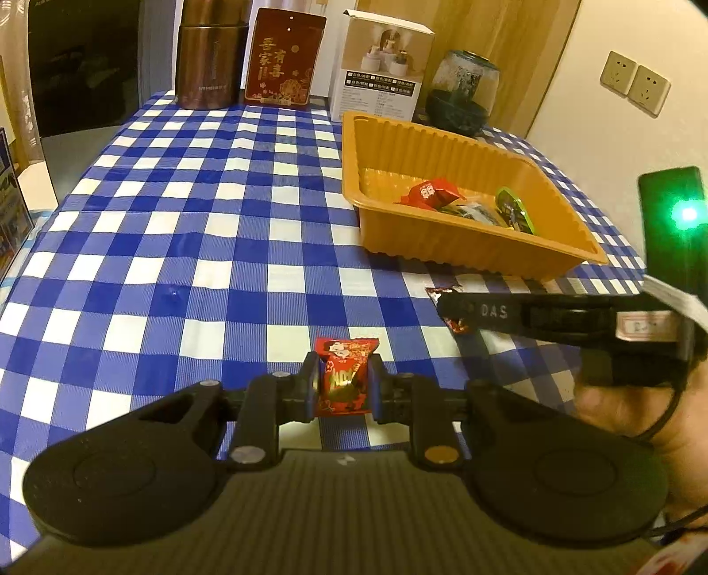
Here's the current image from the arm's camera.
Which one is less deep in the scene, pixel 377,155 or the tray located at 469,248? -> tray located at 469,248
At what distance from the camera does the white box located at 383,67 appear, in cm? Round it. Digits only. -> 43
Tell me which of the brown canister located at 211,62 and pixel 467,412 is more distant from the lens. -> brown canister located at 211,62
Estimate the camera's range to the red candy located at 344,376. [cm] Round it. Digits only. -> 14
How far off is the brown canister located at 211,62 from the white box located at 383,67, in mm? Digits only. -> 261
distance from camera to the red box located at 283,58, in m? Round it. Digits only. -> 0.42
